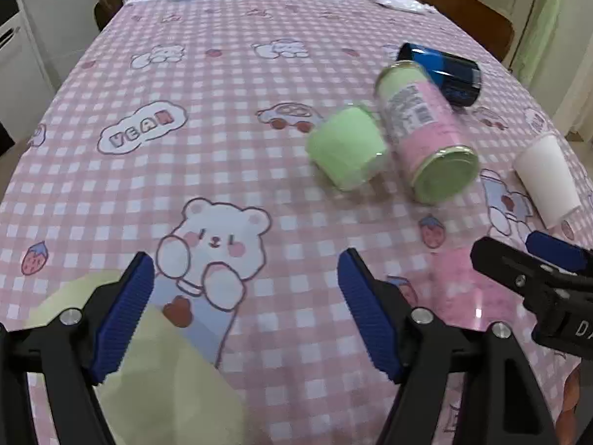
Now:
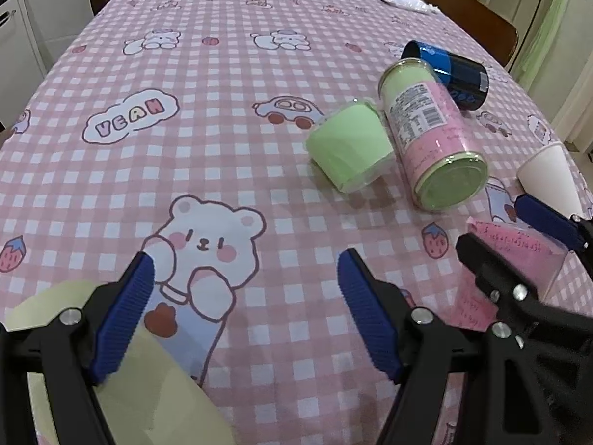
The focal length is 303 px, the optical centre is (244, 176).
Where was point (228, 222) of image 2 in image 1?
[236, 221]
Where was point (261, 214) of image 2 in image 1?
[267, 213]
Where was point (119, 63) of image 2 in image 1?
[128, 77]
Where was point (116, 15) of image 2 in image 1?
[121, 30]
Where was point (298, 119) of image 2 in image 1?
[299, 123]
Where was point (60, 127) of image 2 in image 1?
[75, 140]
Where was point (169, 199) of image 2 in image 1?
[182, 202]
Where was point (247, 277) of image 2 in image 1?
[255, 270]
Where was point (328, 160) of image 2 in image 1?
[327, 161]
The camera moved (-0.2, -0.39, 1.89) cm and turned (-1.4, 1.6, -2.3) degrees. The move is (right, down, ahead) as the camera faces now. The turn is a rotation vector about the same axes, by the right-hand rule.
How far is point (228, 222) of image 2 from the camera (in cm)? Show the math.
In image 1: (236, 221)
Lens distortion: small
Without the rotation = (236, 221) rotated by (1.4, -1.6, 2.3) degrees = (226, 213)
Disparity in y = 213 - 222 = -9 px, too small to triangulate
Depth ≈ 20.5 cm
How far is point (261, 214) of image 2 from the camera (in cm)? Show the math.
In image 1: (267, 213)
Lens distortion: small
Without the rotation = (267, 213) rotated by (1.4, -1.6, 2.3) degrees = (257, 206)
Disparity in y = 206 - 214 = -8 px, too small to triangulate
Depth ≈ 21.0 cm
